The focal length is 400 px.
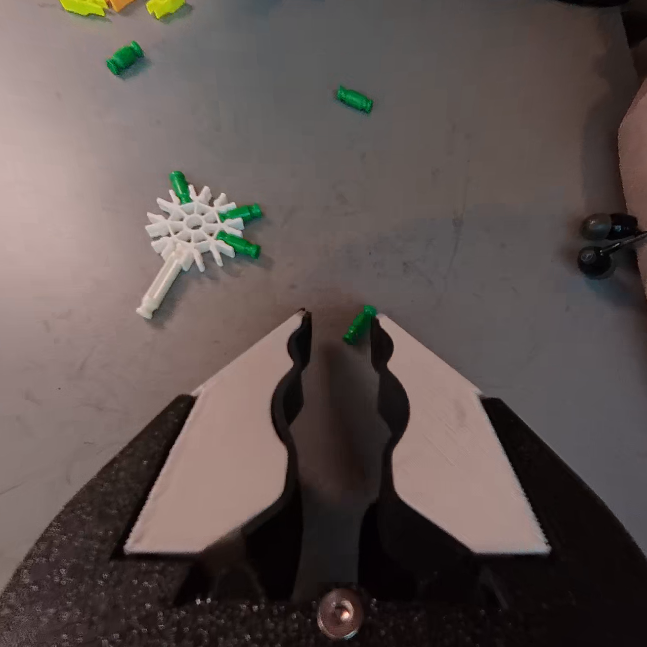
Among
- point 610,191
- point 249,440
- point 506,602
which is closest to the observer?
point 506,602

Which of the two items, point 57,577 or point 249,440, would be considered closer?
point 57,577

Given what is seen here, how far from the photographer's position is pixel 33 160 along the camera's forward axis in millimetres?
185

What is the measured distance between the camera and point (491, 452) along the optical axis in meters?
0.08

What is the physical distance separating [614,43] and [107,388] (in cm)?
33.1

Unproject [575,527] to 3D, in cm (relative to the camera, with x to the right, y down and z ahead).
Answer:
(4.3, 3.4, 6.1)

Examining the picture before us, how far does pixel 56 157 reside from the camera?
0.19m

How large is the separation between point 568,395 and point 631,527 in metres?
0.06

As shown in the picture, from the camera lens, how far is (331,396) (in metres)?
0.15

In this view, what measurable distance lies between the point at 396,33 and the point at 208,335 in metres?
0.20

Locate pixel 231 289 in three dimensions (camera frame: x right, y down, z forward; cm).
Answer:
(-3.7, -1.3, 16.9)

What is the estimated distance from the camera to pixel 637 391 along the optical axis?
163 millimetres

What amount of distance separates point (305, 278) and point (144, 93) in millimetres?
119

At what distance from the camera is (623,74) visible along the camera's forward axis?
23.6cm

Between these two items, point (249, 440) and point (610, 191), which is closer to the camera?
point (249, 440)

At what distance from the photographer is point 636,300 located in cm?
18.0

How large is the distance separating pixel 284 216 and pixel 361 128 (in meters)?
0.06

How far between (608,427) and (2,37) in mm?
324

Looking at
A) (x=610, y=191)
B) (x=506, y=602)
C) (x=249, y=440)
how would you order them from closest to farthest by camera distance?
(x=506, y=602)
(x=249, y=440)
(x=610, y=191)

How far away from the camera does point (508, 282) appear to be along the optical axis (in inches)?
7.06

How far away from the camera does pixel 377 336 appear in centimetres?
13.1

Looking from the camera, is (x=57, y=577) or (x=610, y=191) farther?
(x=610, y=191)

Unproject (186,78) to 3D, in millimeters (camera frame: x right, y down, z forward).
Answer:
(-65, -116, 209)
